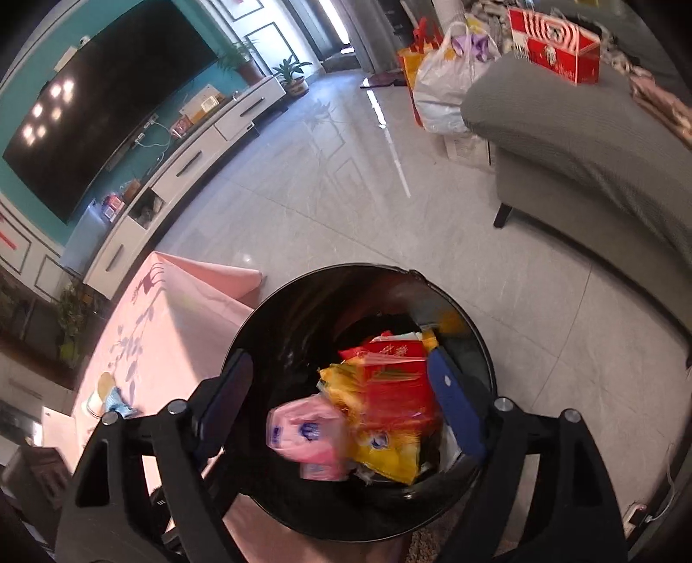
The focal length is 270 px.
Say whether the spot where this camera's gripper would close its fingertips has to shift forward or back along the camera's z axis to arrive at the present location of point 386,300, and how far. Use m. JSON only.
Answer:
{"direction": "forward", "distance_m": 0.109}

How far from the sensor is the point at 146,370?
0.299 meters

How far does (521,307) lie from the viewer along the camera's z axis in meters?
0.527

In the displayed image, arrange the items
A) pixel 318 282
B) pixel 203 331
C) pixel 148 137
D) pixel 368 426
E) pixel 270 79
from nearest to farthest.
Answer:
pixel 368 426 < pixel 318 282 < pixel 203 331 < pixel 148 137 < pixel 270 79

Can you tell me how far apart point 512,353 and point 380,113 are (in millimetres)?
1313

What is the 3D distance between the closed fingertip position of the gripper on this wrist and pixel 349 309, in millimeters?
128

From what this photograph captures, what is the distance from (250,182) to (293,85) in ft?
4.242

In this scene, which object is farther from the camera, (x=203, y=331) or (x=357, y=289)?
(x=203, y=331)

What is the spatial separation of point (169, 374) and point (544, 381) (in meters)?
0.685

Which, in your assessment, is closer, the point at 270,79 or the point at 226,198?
the point at 226,198

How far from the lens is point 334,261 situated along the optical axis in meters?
0.824

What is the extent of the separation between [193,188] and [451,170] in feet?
5.742

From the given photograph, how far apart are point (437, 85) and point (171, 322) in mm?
847

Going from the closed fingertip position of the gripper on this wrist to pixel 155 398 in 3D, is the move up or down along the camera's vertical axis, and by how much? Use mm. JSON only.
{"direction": "down", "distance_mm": 119}

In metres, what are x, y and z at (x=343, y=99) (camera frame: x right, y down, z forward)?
(0.002, -1.261, 1.539)

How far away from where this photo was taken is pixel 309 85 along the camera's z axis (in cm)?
207.7

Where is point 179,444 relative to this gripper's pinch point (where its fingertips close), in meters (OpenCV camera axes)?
(-0.044, 0.006, -0.079)

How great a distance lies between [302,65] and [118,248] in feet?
7.391

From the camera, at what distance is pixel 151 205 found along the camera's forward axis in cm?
150.5

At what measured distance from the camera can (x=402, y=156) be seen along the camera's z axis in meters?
0.963

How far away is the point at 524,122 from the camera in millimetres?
301

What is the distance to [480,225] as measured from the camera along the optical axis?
676mm

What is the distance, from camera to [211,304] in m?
0.519

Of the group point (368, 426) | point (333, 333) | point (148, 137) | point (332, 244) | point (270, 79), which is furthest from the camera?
point (270, 79)

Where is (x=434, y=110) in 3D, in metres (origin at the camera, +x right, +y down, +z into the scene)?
(0.280, -0.525, 0.658)

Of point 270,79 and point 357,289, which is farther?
point 270,79

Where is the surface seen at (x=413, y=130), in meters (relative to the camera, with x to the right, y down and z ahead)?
(0.318, -0.679, 1.030)
